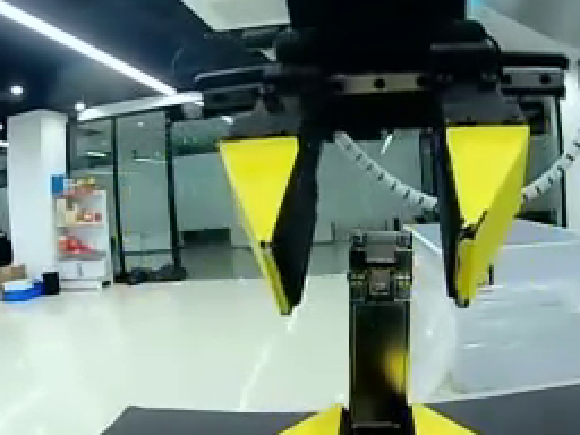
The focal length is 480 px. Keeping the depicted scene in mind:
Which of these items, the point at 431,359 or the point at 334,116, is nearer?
the point at 334,116

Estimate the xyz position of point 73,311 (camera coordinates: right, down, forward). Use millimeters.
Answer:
(-2319, 946, 4608)

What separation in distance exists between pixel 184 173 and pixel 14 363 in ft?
11.032

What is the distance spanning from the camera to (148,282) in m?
5.855

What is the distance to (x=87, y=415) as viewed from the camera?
2.263 metres

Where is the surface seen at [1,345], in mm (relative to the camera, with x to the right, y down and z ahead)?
(-2552, 1040, 3471)

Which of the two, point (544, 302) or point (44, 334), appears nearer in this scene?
point (544, 302)

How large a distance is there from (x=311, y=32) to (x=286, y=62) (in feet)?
0.048

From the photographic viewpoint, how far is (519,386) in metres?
2.138

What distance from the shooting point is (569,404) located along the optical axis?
520 mm

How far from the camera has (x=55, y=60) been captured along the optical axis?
457.5 centimetres

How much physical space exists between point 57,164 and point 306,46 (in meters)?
6.608

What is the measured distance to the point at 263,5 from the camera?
3.578 m

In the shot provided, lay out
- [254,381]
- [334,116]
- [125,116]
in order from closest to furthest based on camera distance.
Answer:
1. [334,116]
2. [254,381]
3. [125,116]

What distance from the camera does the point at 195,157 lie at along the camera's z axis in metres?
5.895

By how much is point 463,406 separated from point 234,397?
209.7 centimetres

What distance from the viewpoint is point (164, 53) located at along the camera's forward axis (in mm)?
4791

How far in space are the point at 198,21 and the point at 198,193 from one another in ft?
7.648

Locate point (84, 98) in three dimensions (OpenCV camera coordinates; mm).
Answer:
(-2833, -1577, 5921)

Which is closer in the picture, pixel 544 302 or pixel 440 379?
pixel 544 302

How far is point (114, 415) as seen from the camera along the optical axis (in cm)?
227.7

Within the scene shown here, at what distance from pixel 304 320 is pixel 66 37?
3.143 metres

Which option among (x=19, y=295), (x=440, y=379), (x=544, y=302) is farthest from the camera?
(x=19, y=295)
